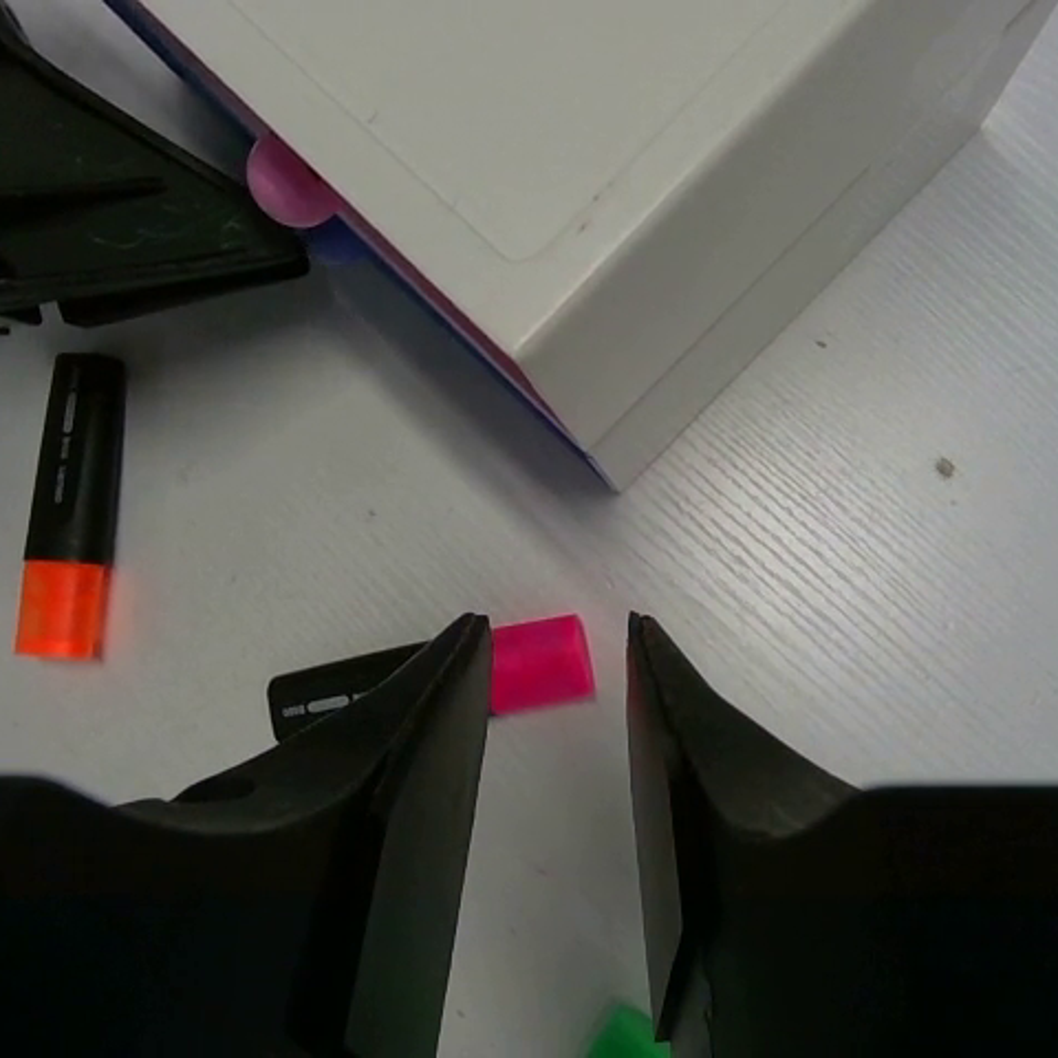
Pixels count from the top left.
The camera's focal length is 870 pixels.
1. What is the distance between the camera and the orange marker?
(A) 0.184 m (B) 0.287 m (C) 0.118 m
B
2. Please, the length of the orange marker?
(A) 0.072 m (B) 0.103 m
B
